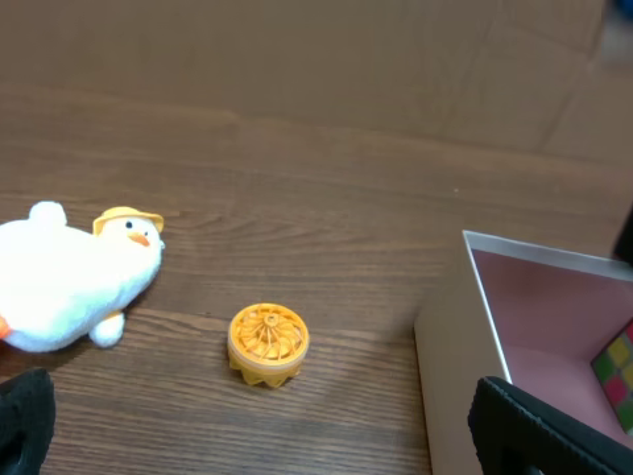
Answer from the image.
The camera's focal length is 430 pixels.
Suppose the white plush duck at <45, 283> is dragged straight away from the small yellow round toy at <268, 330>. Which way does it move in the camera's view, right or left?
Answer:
Left
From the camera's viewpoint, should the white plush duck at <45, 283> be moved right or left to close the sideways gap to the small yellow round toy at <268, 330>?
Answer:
Right
